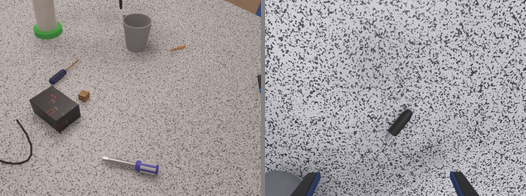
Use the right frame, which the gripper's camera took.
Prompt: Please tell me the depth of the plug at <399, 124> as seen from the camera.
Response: about 20.6 cm

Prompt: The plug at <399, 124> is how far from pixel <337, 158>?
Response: about 8.7 cm

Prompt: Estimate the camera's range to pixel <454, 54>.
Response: about 19.5 cm

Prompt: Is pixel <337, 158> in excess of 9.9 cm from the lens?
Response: yes

